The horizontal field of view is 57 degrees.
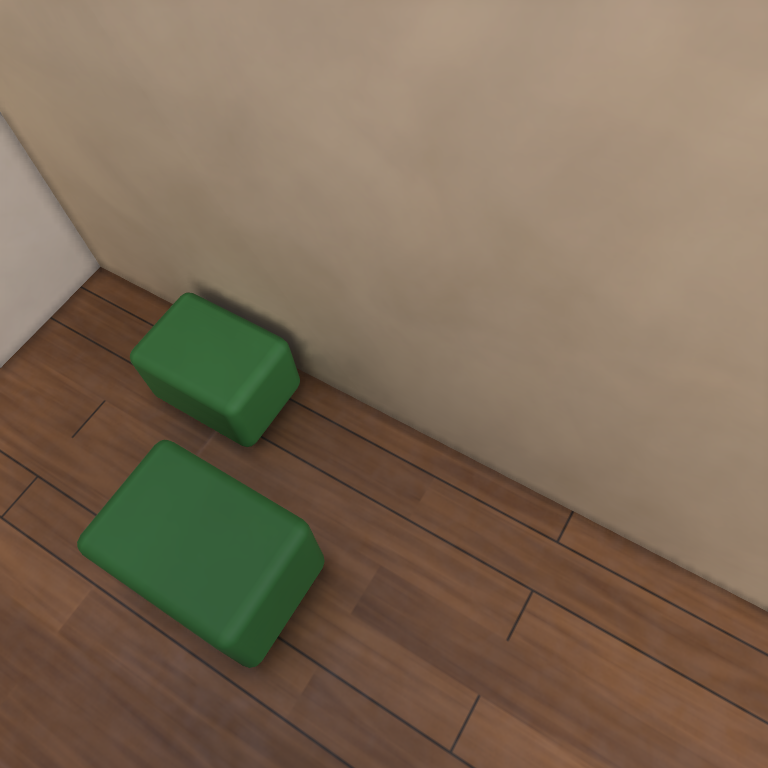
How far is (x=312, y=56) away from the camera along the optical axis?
991 mm

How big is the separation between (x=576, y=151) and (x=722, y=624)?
3.894 feet

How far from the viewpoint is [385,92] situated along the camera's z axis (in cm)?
96.9

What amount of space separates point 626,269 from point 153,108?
909mm

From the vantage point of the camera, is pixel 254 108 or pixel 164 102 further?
pixel 164 102

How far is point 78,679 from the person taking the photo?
160.4cm

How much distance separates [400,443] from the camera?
6.037ft

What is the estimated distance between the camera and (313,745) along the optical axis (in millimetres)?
1504

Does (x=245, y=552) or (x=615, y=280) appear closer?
(x=615, y=280)

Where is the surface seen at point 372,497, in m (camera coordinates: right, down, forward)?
(-0.029, 0.283, 1.772)

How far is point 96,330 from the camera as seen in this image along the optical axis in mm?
2091

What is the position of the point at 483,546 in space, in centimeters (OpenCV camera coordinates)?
(23.7, 38.7, 169.1)

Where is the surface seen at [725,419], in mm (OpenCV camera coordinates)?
(540, 56, 1124)

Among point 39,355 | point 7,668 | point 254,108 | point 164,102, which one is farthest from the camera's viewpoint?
point 39,355

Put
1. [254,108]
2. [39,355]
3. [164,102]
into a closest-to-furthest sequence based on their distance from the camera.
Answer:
[254,108] → [164,102] → [39,355]

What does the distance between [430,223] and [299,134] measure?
0.256 meters

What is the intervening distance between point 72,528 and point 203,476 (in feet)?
1.646

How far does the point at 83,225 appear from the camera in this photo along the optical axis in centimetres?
201.0

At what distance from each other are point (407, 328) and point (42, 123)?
0.981m

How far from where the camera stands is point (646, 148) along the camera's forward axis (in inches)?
32.08

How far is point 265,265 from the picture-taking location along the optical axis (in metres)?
1.582

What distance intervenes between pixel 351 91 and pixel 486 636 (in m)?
1.172

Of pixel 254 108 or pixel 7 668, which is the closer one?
pixel 254 108
